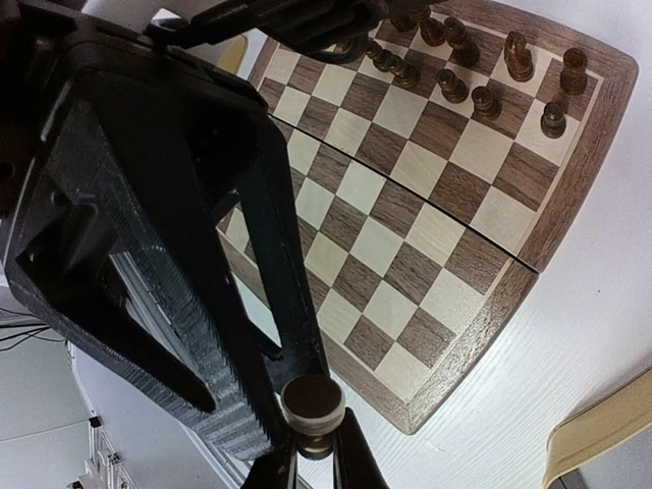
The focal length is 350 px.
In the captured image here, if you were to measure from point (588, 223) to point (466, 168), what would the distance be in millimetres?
86

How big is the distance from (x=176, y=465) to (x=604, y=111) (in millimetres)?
654

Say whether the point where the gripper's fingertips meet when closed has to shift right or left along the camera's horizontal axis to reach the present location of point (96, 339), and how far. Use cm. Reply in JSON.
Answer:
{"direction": "left", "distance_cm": 5.0}

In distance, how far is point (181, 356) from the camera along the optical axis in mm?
427

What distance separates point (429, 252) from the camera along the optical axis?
0.686 ft

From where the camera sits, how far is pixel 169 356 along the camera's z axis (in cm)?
7.5

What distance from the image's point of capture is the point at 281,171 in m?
0.097

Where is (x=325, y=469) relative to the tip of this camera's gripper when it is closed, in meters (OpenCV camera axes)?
(0.007, 0.166, 0.200)

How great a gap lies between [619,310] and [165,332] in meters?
0.503

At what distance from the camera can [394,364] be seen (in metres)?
0.225

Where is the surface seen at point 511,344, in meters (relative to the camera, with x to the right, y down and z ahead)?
(0.127, 0.066, 0.200)

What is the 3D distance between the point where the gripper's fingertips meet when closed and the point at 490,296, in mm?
139

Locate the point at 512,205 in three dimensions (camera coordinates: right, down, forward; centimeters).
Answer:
(11.0, -2.2, 17.7)

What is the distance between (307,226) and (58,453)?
189.2cm

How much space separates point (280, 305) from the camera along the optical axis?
9.2 cm

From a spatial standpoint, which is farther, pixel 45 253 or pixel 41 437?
pixel 41 437

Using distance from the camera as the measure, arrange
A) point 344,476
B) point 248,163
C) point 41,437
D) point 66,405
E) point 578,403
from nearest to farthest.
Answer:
1. point 344,476
2. point 248,163
3. point 578,403
4. point 41,437
5. point 66,405

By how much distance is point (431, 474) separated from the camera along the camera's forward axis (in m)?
0.230

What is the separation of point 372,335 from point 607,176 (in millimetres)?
189

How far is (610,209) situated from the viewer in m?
0.160

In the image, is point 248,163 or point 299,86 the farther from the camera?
point 299,86

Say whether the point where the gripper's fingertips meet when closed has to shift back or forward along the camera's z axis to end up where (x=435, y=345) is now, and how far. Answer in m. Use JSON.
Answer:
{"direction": "forward", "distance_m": 0.114}

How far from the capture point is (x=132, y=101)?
53 mm

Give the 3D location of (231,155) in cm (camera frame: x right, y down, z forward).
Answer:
(-2.4, -2.5, 9.3)

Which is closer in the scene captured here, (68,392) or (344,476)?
(344,476)

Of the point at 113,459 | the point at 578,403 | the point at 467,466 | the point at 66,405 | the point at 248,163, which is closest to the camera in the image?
the point at 248,163

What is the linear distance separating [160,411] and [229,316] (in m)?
0.525
